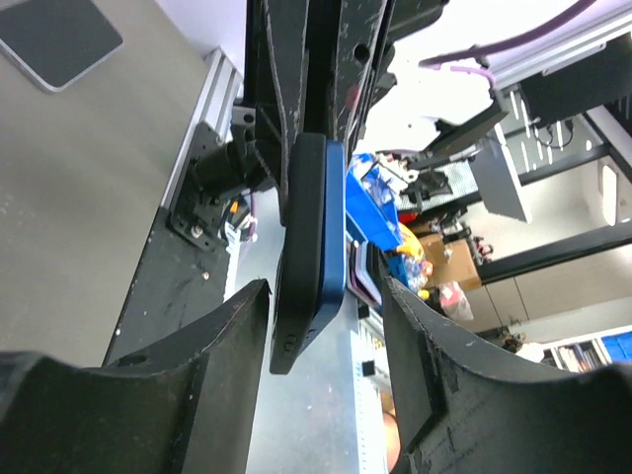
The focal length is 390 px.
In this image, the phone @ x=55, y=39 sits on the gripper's left.
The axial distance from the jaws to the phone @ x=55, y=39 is 11.6 inches.
